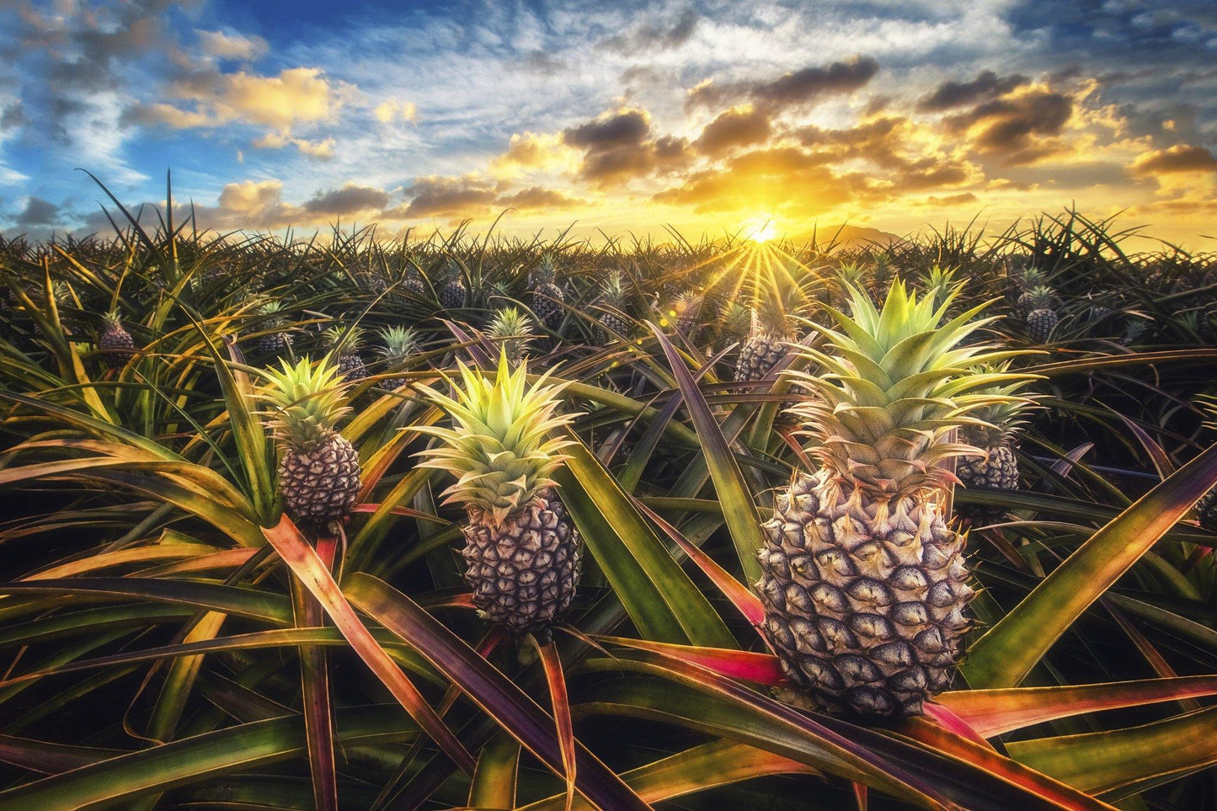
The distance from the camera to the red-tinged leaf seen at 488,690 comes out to 451 mm.
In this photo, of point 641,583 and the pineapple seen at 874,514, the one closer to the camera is the pineapple seen at 874,514.
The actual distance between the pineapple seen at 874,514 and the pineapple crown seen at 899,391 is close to 89 mm.
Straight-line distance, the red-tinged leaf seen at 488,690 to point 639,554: 162 mm.
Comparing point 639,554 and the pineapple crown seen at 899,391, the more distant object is point 639,554.
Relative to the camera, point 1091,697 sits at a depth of 415 mm.
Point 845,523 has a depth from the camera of 421 mm.
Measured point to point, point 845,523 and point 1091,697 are 204 mm apart.
